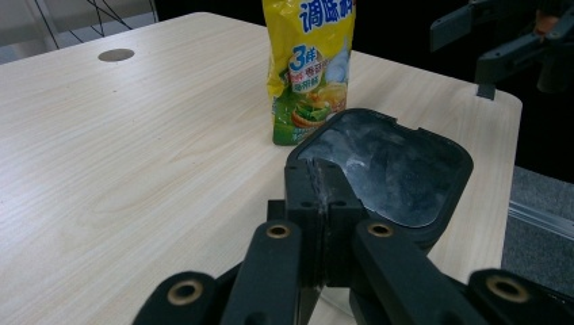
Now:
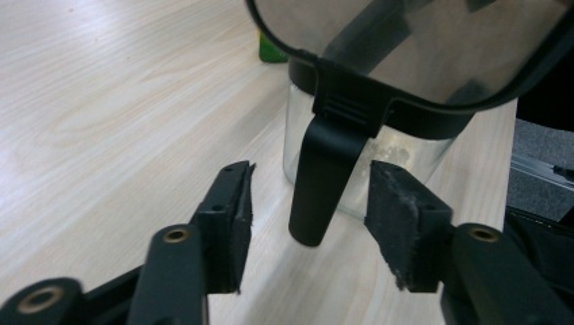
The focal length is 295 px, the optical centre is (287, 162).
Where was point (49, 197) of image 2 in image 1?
[86, 277]
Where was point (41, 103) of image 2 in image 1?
[84, 184]
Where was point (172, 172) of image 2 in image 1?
[191, 256]
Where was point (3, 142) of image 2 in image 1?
[52, 222]
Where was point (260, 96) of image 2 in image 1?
[272, 180]
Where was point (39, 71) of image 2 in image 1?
[85, 151]
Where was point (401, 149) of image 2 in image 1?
hidden
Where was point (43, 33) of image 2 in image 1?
[91, 114]
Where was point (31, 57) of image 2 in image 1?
[79, 138]
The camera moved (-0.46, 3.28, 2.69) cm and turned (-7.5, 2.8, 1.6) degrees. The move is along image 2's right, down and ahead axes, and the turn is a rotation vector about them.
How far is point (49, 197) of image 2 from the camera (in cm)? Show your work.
Match in image 1: (86, 277)
Lens distortion: small
Corrected for the turn = (86, 277) rotated by (7.5, -2.8, -1.6) degrees = (76, 243)
Parallax in y = 243 - 197 = 46 px
Pixels from centre = 243 - 162 = 81 px
Depth = (focal length × move down - pixels from centre × move ahead) / parallax = (295 × 3.28 - 81 × 2.69) / 46 = (967.6 - 217.89) / 46 = 749.71 / 46 = 16.3 cm
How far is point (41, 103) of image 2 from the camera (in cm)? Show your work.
Match in image 1: (84, 184)
Lens distortion: small
Corrected for the turn = (84, 184) rotated by (7.5, -2.8, -1.6) degrees = (63, 151)
Parallax in y = 151 - 103 = 48 px
Pixels from centre = 151 - 162 = -11 px
Depth = (focal length × move down - pixels from centre × move ahead) / parallax = (295 × 3.28 - (-11) × 2.69) / 48 = (967.6 - (-29.59)) / 48 = 997.19 / 48 = 20.8 cm
